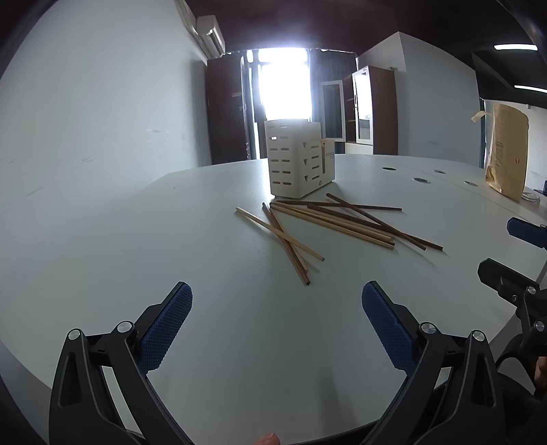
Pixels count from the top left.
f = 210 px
The extra depth of the point at [242, 73] over the point at [323, 232] is 1.75 metres.
Measured from the camera, the point at [429, 108] is 1.78 metres away.
The point at [323, 232] and the point at [242, 73] sit about 2.61 metres from each other.
The distance from the camera to the point at [217, 303] is 0.18 metres.
As for the point at [238, 308] and the point at [346, 145], the farther away is the point at [346, 145].
Along the camera's viewing axis, the point at [284, 99] is 3.08 metres out.
